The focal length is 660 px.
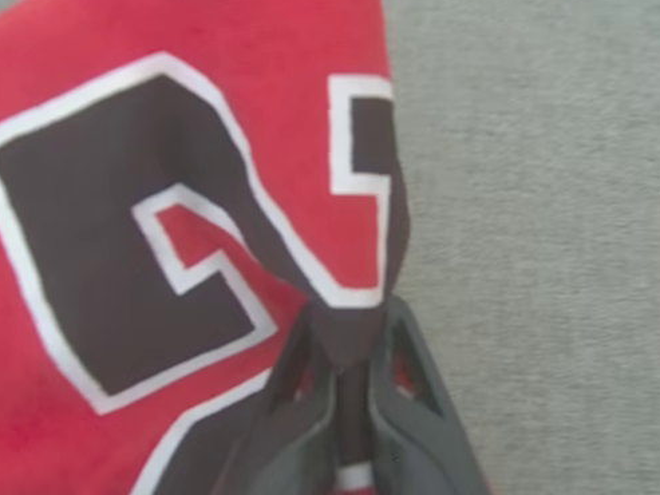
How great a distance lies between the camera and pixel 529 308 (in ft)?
0.554

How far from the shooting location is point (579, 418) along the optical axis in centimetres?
15.9

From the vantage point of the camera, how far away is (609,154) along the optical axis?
18.8cm

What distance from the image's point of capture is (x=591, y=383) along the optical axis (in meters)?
0.162

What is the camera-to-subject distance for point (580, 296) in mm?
171

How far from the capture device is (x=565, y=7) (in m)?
0.210

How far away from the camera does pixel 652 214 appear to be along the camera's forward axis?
18.0cm

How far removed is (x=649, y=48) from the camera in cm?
20.4

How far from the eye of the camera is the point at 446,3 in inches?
8.23
